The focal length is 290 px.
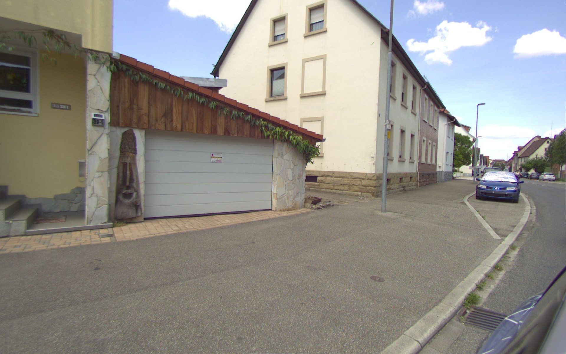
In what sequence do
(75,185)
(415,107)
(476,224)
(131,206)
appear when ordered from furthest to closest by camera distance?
(415,107), (476,224), (75,185), (131,206)

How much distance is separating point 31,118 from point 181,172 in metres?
3.14

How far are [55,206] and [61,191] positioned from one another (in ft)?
1.10

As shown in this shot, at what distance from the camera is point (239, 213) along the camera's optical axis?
788 cm

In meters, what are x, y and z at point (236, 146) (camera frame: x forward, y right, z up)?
(7.82, -1.13, 0.71)

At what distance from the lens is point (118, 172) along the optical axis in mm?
6048

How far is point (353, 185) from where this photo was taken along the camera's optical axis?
13273 millimetres

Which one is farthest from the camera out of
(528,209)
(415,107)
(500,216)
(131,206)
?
(415,107)

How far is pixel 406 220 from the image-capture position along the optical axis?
759 centimetres

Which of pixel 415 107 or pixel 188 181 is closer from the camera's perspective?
pixel 188 181

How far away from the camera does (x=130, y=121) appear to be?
609 cm

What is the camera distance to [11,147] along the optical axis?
19.4 feet

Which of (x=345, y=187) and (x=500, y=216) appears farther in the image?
(x=345, y=187)

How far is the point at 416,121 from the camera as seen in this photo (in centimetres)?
1850

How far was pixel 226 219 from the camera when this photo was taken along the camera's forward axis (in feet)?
22.8

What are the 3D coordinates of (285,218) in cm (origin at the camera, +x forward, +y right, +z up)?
(731, 16, -107)

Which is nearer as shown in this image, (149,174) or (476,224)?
(149,174)

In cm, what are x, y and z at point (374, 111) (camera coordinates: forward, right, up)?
(1270, 415, 259)

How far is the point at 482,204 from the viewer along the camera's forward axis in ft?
40.1

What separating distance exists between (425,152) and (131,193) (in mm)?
21264

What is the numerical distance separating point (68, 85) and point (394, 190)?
45.5ft

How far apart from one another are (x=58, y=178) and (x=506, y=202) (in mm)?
16721

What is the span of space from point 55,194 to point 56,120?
1541mm
